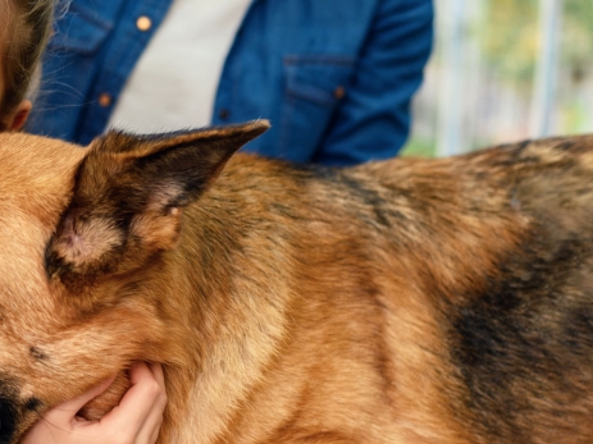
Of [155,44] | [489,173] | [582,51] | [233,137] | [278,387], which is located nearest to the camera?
[233,137]

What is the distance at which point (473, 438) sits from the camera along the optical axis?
7.72 ft

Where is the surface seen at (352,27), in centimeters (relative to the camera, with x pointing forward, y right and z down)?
(337, 17, -60)

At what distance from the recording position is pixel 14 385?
1.93 metres

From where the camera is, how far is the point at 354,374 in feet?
7.43

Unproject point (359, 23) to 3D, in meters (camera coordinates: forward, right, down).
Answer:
(3.37, 0.19, -0.61)

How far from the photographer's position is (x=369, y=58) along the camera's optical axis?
347cm

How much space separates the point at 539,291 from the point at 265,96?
3.94 ft

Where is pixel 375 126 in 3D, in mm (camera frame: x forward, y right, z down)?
(3528, 251, -308)

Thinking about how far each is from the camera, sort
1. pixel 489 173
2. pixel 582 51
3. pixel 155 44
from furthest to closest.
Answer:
pixel 582 51
pixel 155 44
pixel 489 173

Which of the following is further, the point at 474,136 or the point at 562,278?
the point at 474,136

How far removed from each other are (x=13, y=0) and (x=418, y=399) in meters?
1.21

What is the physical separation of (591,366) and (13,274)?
4.12 feet

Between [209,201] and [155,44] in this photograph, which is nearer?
[209,201]

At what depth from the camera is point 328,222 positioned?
7.97ft

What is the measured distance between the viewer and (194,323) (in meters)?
2.18

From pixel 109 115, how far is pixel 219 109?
13.4 inches

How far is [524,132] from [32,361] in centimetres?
790

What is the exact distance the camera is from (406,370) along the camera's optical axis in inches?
91.5

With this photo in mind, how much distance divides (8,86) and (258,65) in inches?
43.2

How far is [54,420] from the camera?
2.03m

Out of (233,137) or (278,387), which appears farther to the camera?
(278,387)

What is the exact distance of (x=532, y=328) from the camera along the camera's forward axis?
2438 mm
